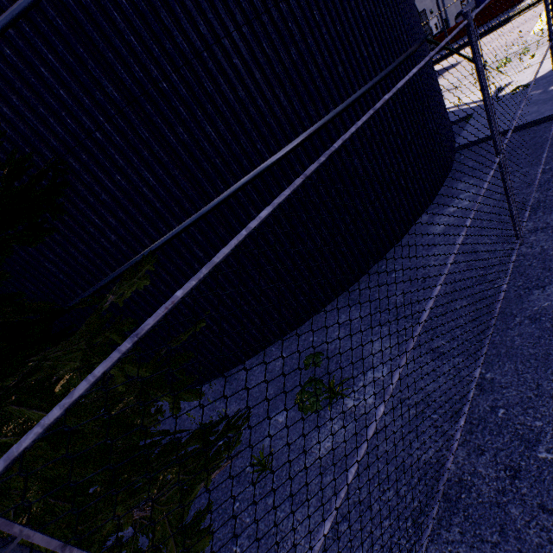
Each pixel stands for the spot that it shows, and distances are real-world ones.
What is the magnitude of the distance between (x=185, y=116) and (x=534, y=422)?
5.50 m

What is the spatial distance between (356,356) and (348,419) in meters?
1.00

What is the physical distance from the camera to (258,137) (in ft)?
14.6

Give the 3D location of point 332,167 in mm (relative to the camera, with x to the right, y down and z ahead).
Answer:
(1017, -1995, 5047)

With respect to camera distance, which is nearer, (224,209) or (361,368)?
(361,368)

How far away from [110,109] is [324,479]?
5536 millimetres

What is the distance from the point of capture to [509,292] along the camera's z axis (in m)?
3.73

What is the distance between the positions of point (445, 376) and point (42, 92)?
6306mm

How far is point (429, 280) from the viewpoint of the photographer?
15.4 ft

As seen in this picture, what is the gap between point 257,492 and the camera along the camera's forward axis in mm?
3572

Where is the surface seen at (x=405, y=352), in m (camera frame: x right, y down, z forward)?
(0.99, 0.58, 2.12)

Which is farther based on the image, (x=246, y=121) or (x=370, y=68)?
(x=370, y=68)

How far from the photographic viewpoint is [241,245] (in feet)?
16.0

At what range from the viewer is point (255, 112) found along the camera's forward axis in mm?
4320

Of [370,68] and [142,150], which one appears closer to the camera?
[142,150]

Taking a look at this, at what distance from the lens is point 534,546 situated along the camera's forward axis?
2068 millimetres

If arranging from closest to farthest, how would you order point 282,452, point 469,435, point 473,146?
point 469,435 < point 282,452 < point 473,146

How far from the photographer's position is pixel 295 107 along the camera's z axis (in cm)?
455

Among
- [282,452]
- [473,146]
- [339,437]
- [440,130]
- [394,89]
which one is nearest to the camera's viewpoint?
[394,89]

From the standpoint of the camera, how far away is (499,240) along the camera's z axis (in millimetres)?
4504

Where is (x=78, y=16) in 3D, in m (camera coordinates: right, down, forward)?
(-2.47, -3.23, 3.44)

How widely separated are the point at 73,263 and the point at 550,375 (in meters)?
6.61

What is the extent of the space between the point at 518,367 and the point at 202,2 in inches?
236
